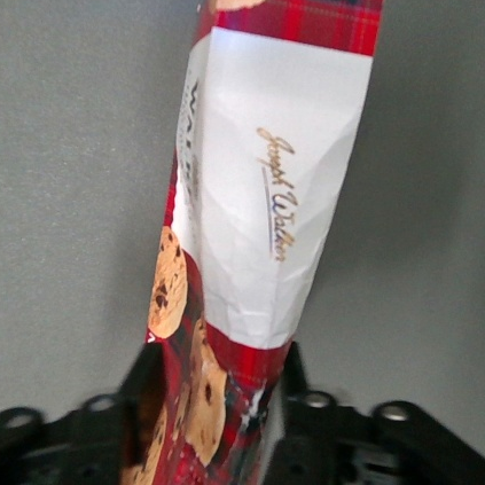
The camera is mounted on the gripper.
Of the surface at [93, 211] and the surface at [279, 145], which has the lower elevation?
The surface at [93, 211]
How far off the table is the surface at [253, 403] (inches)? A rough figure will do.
3 in
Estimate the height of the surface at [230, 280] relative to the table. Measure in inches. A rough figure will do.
3 in
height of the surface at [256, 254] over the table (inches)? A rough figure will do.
3 in
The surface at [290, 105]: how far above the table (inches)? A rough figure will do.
3 in
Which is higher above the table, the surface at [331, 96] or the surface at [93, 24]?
The surface at [331, 96]
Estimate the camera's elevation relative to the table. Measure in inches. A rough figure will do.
7 in
